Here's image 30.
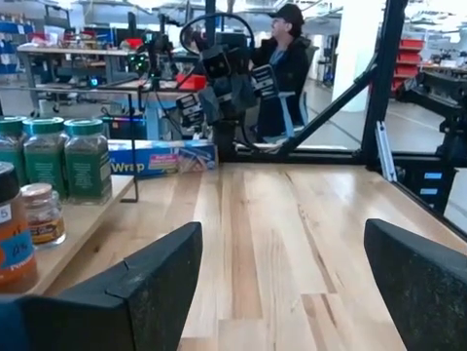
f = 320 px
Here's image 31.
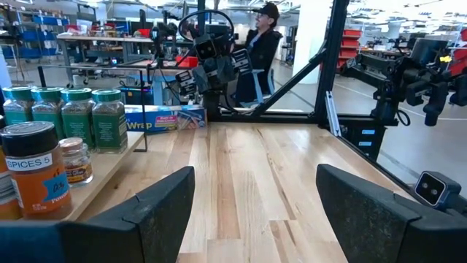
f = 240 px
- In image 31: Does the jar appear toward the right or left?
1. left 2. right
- 1.
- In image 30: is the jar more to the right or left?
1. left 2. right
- 1.
